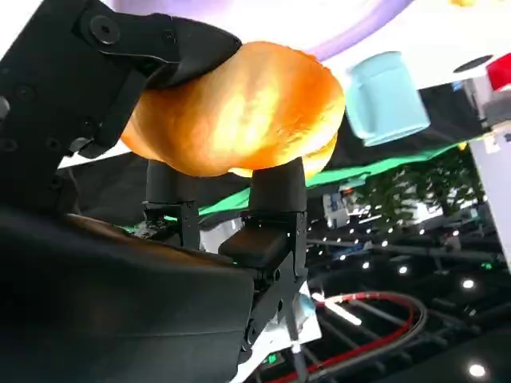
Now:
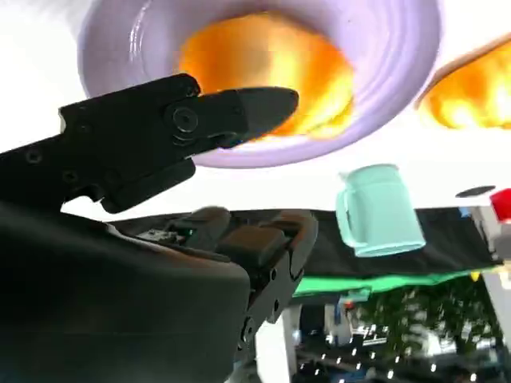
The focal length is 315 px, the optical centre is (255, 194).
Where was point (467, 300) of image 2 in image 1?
[453, 168]
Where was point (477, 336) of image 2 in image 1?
[461, 198]
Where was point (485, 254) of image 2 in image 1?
[475, 123]
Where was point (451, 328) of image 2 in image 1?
[438, 195]
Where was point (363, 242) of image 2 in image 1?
[372, 132]
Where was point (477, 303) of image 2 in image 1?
[462, 170]
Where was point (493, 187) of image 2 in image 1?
[491, 56]
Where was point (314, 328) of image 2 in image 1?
[315, 217]
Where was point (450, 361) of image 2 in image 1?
[437, 223]
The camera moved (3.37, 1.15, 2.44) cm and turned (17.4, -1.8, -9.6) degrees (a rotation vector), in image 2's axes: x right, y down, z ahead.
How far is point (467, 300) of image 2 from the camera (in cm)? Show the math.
In image 1: (453, 168)
Lens distortion: small
Without the rotation = (453, 168) rotated by (-17.4, 1.8, 9.6) degrees = (468, 302)
Disparity in y = 302 − 300 = 2 px, too small to triangulate
Estimated depth ≈ 344.7 cm
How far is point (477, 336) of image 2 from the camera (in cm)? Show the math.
In image 1: (461, 198)
Lens distortion: small
Without the rotation = (461, 198) rotated by (-17.4, 1.8, 9.6) degrees = (478, 338)
Disparity in y = 338 − 336 = 2 px, too small to triangulate
Estimated depth ≈ 338.0 cm
